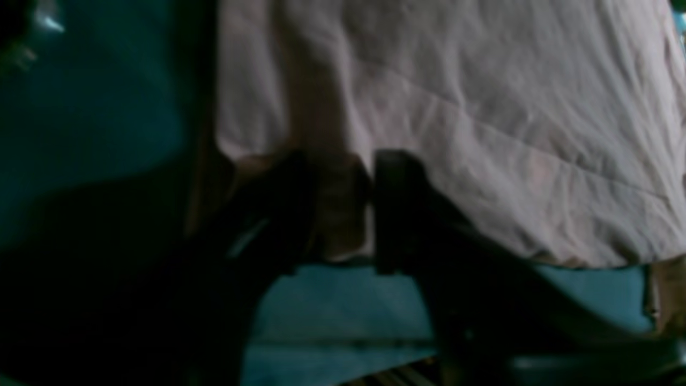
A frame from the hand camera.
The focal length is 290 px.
[request] Do you think point (358, 342) or point (151, 36) is closer to the camera?
[reply] point (151, 36)
[request] What's the depth to point (138, 202) in mm? Roughly is fine.
[reply] 88mm
[request] What distance is point (112, 187) from the camera at in mm? Roughly is fine.
[reply] 85mm
[request] Guess how far point (31, 52) is from the lens. Give it in mm. Roughly is fine.
[reply] 75mm
[request] Is point (138, 180) nearer than 200mm to the camera or not?
[reply] yes
